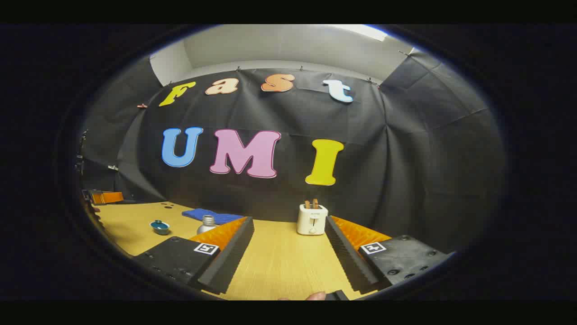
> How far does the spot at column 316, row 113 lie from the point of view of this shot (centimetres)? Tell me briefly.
80.8 centimeters from the camera.
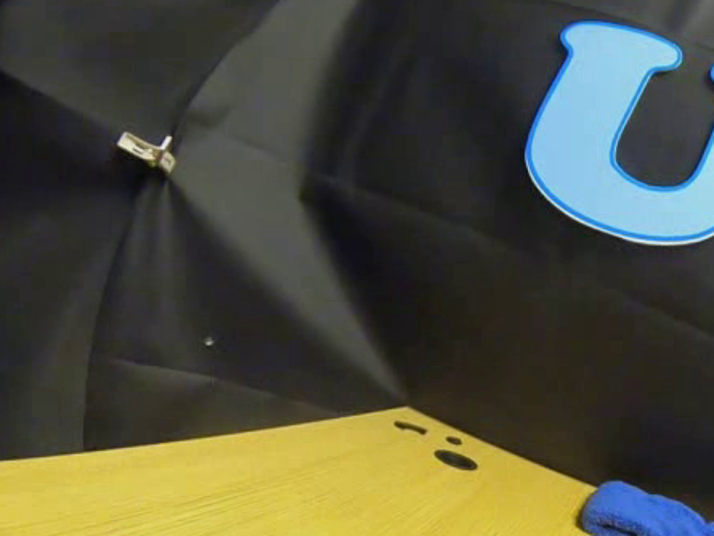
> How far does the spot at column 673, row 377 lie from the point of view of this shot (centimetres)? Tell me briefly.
50.4 centimeters from the camera.
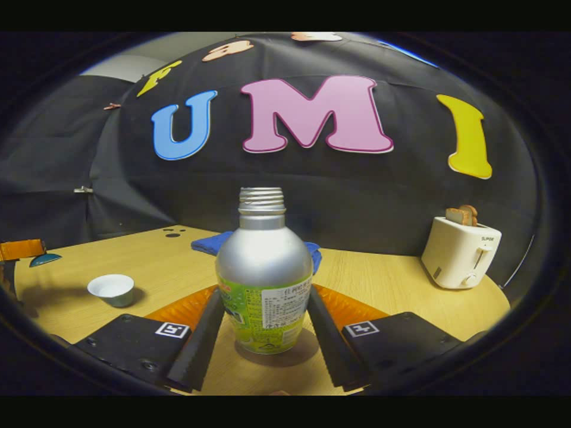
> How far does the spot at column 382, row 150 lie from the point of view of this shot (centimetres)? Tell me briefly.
39.2 centimeters from the camera.
